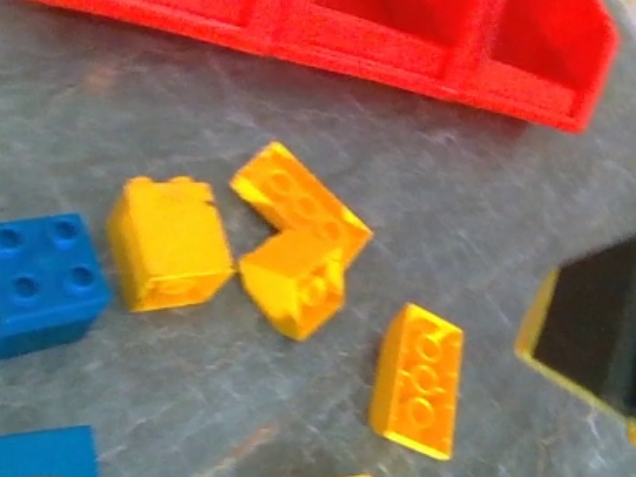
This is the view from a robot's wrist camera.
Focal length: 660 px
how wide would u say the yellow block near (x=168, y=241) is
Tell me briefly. The yellow block near (x=168, y=241) is approximately 4.2 cm in width.
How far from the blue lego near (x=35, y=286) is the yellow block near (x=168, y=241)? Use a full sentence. The real-world distance between the yellow block near (x=168, y=241) and the blue lego near (x=35, y=286) is approximately 5.1 cm.
